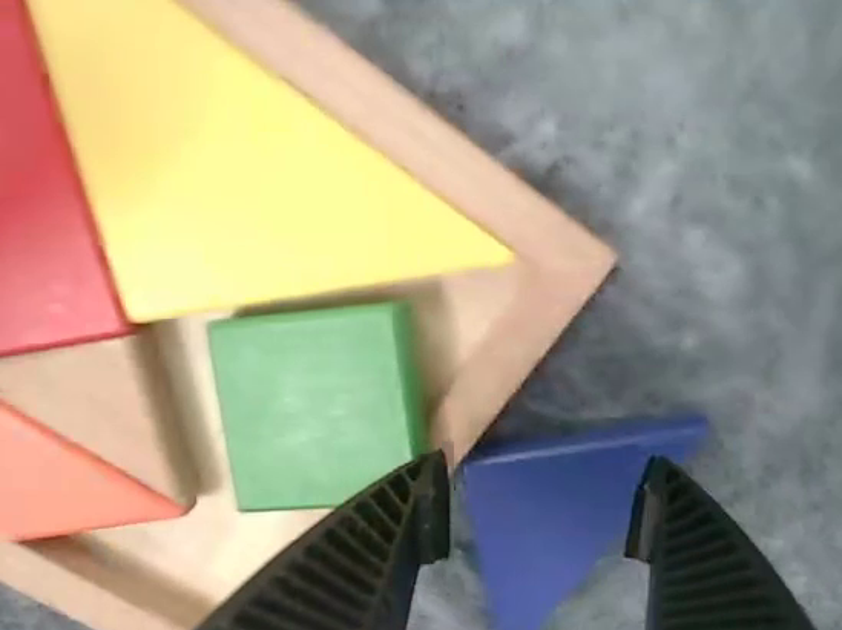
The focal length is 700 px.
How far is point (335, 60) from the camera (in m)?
0.11
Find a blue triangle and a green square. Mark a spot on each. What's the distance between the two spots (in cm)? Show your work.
Blue triangle: pixel (555, 498), depth ≈ 14.1 cm
Green square: pixel (313, 403), depth ≈ 12.8 cm
Gap in the image plane ≈ 5.0 cm
Depth gap = 14.1 − 12.8 = 1.3 cm
Total distance = √(gap in the image plane² + depth gap²) = √(5.0² + 1.3²) = 5.2 cm
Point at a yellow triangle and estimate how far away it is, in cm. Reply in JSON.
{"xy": [246, 167], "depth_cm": 11.7}
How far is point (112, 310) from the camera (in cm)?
12.2
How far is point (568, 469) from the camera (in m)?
0.14
